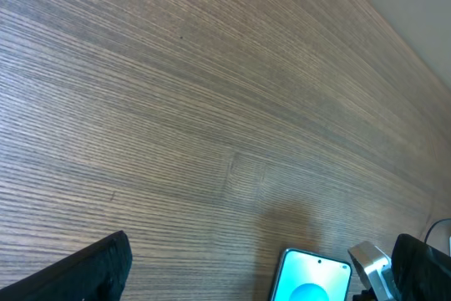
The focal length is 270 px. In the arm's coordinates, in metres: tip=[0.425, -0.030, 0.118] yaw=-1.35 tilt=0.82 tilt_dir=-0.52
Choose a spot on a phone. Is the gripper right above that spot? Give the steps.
Phone: pixel (312, 279)
Spot straight below the gripper: (159, 212)
Gap right in the image ≈ 0.154 m
Gap up in the image ≈ -0.077 m
Image right, in the arm's axes = (cos(yaw), sin(yaw)) = (cos(-1.35), sin(-1.35)) = (0.219, -0.976)
Image up, in the arm's axes = (-sin(yaw), cos(yaw)) = (0.976, 0.219)
Move = gap right · image right + gap up · image up = 0.154 · (0.219, -0.976) + (-0.077) · (0.976, 0.219) = (-0.041, -0.167) m
New position = tip + move = (0.425, -0.030) + (-0.041, -0.167) = (0.384, -0.197) m
Length of the move = √((-0.041)² + (-0.167)²) = 0.172 m
Lined up (within 0.02 m)? 0.172 ≥ 0.02, so no
